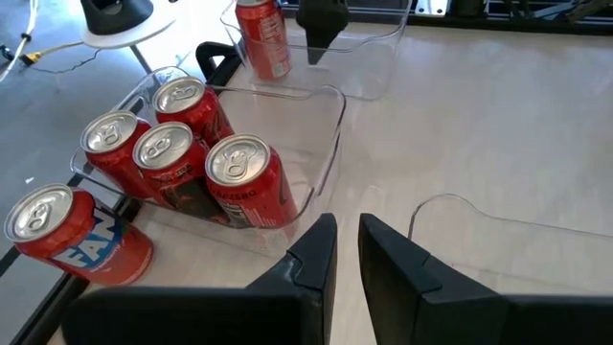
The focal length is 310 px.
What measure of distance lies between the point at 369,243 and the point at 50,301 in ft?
1.26

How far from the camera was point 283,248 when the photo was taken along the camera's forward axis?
0.34m

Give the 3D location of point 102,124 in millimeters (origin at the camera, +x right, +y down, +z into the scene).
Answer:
(-200, -50, 296)

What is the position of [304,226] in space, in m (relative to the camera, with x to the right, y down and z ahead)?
(-0.006, 0.058, 0.353)

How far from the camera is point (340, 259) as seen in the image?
32.7 centimetres

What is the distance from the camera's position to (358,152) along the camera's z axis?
0.40 meters

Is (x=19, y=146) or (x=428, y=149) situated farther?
(x=19, y=146)

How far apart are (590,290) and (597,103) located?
0.846 ft

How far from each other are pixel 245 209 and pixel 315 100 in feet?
0.87

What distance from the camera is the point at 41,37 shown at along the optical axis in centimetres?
258.6

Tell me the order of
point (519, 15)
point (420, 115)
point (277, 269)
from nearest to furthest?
point (277, 269) < point (420, 115) < point (519, 15)

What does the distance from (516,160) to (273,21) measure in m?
0.35

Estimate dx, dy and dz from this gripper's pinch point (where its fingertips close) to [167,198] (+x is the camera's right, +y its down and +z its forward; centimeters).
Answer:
(-14.0, 0.2, 17.3)

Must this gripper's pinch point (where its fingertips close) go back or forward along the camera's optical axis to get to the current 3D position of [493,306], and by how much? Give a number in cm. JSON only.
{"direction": "back", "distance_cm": 7.4}

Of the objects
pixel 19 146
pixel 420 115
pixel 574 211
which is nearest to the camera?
pixel 574 211

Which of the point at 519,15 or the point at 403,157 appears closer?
the point at 403,157

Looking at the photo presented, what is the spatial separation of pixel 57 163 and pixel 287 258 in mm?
2152

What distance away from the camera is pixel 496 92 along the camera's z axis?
430 millimetres

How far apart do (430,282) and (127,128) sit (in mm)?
307

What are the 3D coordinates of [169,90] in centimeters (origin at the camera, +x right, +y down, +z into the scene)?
(-14.3, -8.7, 31.5)

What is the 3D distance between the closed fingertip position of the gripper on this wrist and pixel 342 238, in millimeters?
237

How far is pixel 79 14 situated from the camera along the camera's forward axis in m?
2.74

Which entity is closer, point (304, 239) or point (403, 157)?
point (304, 239)

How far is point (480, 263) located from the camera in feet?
1.00

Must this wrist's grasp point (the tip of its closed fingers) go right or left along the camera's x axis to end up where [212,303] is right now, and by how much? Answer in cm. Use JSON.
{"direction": "left", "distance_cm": 2.1}

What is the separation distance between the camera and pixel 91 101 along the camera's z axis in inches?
78.52

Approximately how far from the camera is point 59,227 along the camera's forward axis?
0.804 feet
